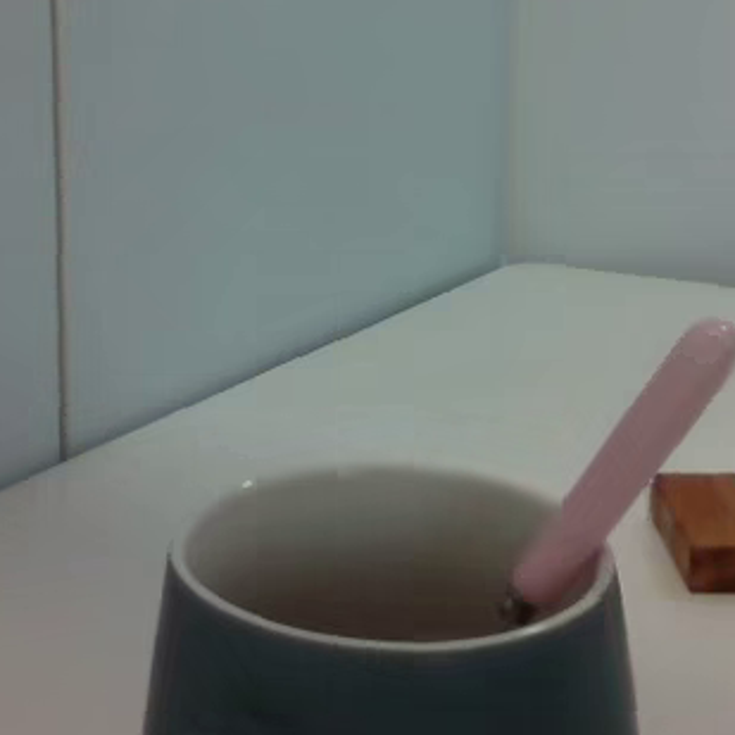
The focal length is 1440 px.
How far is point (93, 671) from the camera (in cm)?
39.0
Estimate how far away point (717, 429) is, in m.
0.571
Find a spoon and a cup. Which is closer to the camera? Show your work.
Spoon: at (631, 460), depth ≈ 25.5 cm
Cup: at (391, 664), depth ≈ 22.0 cm
Comparison: 22.0 < 25.5
Closer to the camera: cup
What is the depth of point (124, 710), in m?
0.371
